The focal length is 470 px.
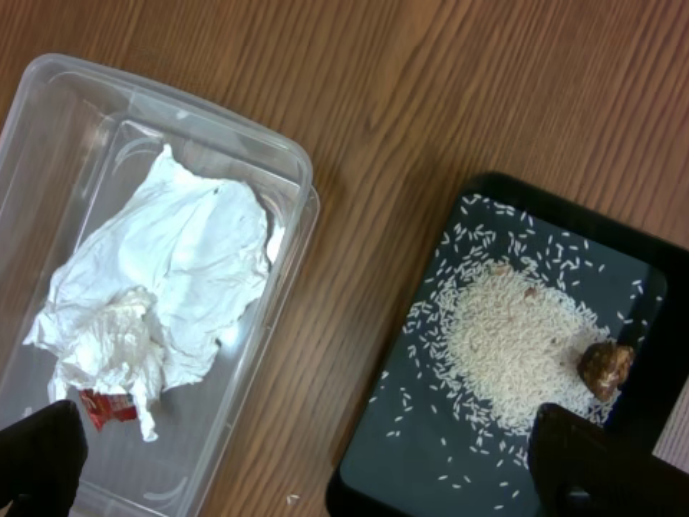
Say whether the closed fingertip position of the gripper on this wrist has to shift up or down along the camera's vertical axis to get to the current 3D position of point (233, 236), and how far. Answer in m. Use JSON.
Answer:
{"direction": "up", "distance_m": 0.052}

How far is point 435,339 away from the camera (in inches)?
14.38

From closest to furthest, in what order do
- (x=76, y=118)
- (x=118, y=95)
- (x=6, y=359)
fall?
(x=118, y=95) → (x=76, y=118) → (x=6, y=359)

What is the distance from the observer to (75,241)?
14.36 inches

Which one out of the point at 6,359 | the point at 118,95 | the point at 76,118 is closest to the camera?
the point at 118,95

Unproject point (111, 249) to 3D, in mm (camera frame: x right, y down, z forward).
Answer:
(-177, -7, 338)

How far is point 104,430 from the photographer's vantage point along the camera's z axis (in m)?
0.371

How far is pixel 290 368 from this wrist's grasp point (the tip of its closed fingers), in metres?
0.283

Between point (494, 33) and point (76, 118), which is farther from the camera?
point (494, 33)

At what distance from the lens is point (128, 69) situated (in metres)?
0.367

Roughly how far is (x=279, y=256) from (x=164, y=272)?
0.301 ft

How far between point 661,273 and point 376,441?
24.6 centimetres

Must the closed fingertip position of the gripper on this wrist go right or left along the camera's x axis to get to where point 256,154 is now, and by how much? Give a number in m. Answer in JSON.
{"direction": "left", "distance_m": 0.057}

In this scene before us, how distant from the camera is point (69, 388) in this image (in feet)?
1.042

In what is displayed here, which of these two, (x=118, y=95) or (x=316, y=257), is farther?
(x=316, y=257)

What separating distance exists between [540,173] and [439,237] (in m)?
0.090

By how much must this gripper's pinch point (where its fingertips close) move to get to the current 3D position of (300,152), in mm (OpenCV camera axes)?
(-17, -94, 167)

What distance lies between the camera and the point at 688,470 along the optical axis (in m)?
0.370

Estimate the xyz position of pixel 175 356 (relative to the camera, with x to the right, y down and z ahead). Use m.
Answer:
(-0.132, 0.077, 0.354)

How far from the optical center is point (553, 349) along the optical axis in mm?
364

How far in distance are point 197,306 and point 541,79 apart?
0.316m

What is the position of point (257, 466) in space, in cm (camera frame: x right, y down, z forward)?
(-7.1, 16.8, 37.2)

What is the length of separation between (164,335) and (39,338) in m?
0.087

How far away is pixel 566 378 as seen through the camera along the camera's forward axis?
1.195 ft

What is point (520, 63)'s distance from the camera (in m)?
0.365

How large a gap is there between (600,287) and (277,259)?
0.242 metres
